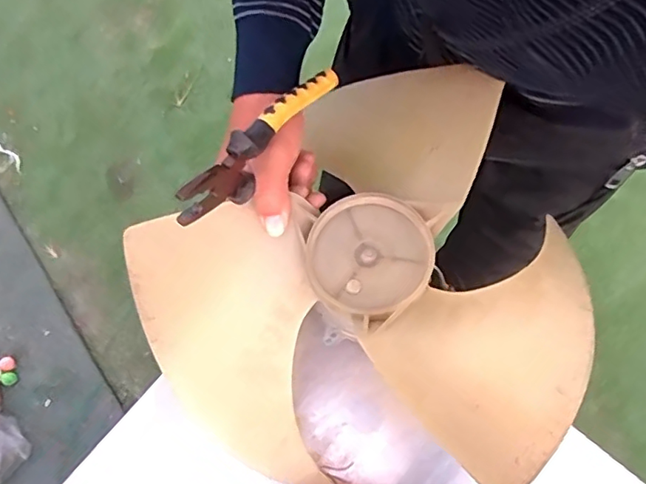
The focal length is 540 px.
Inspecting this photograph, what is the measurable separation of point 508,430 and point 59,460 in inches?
49.58

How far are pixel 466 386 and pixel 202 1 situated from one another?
1.601 meters

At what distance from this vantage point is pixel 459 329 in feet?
1.393

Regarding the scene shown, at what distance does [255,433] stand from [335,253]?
0.544ft

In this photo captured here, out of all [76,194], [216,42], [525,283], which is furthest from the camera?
[216,42]

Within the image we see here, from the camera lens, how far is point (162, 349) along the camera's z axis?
449mm

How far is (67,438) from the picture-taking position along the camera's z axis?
1301mm

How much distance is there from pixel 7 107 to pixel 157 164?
45.6 centimetres

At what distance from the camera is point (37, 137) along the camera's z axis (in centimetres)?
151.3

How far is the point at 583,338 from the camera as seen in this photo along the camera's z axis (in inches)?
18.26

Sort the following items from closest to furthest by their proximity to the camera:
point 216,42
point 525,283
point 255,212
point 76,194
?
point 255,212, point 525,283, point 76,194, point 216,42

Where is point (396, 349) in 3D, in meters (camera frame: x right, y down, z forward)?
(0.053, 0.078, 0.390)

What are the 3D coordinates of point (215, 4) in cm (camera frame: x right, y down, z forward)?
(-32.6, -71.3, 167.6)

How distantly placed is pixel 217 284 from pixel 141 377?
44.85 inches

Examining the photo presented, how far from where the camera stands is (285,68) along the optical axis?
0.469 meters

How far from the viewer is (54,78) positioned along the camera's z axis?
1.530m

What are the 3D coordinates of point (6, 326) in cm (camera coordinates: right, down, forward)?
(-81.0, 21.5, 133.9)

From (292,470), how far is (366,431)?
9.9 centimetres

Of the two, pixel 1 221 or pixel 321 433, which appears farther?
pixel 1 221

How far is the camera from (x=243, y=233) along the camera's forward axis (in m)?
0.432

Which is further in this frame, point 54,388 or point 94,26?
point 94,26

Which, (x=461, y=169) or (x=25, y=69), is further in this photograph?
(x=25, y=69)

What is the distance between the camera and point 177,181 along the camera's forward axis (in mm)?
1642
